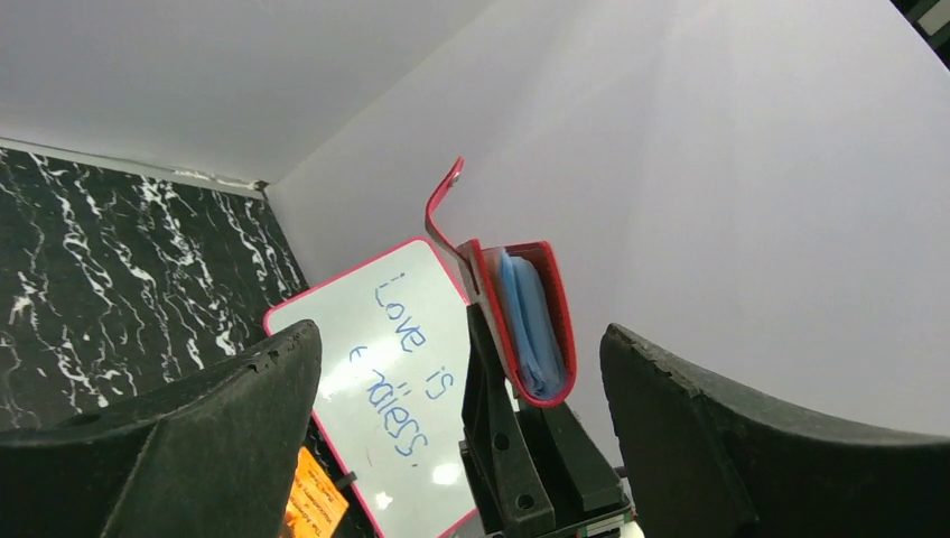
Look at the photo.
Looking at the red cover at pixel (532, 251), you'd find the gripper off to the left in this shot.
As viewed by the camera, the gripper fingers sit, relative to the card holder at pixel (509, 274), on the left.
